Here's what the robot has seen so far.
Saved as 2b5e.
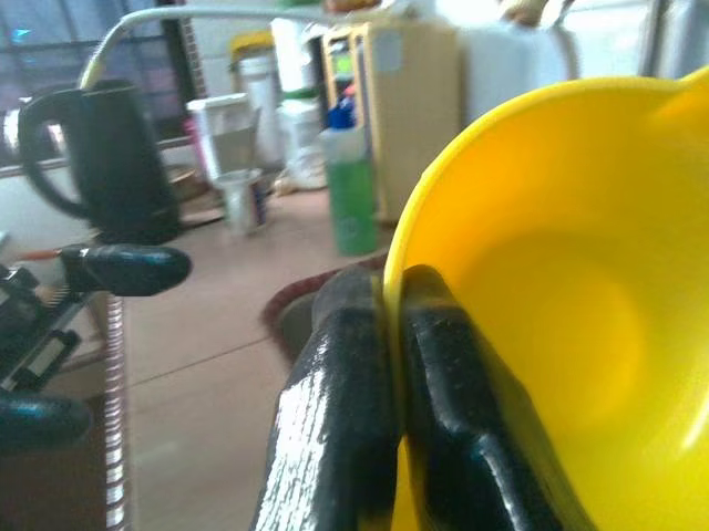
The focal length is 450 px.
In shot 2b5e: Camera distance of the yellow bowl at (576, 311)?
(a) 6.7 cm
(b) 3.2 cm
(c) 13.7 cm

c

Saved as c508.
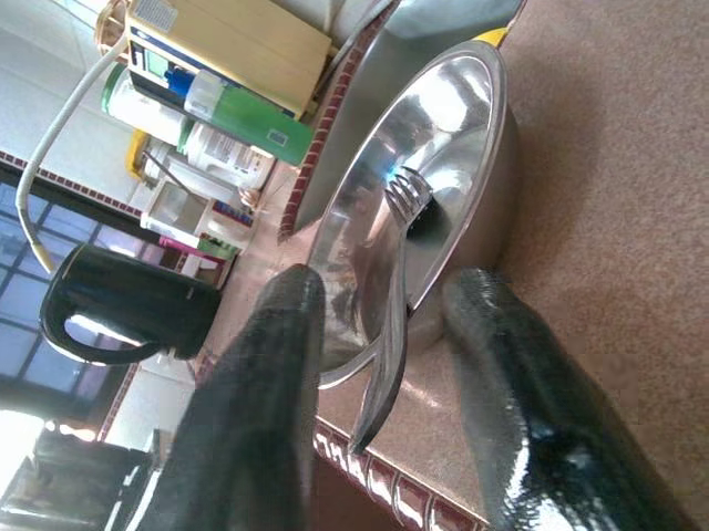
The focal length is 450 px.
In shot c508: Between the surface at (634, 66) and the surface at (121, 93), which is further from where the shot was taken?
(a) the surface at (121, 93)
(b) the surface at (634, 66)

a

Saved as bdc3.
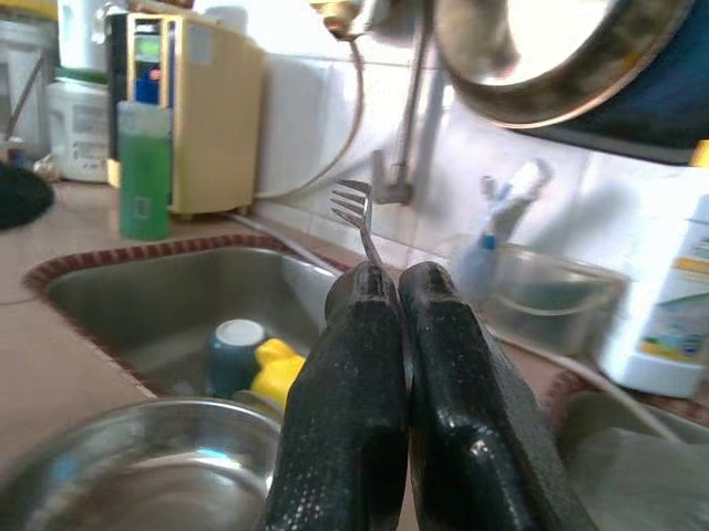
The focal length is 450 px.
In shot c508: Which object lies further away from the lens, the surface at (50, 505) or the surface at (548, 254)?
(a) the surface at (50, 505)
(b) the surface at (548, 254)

a

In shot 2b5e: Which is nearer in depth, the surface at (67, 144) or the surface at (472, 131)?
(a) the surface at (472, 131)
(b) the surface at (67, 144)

a

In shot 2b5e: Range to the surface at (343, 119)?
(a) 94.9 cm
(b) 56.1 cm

b

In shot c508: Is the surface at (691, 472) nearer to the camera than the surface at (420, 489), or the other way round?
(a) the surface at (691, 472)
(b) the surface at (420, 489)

a

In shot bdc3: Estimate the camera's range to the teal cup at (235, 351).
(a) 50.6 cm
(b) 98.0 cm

a

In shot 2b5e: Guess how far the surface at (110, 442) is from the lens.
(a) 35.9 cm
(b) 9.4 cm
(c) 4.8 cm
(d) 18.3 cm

a

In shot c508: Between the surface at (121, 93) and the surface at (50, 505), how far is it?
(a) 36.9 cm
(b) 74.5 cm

b

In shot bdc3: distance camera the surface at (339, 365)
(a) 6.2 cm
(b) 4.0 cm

a

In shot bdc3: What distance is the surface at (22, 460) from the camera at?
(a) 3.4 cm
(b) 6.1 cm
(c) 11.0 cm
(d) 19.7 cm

d

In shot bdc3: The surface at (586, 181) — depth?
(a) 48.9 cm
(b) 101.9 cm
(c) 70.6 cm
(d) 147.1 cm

a

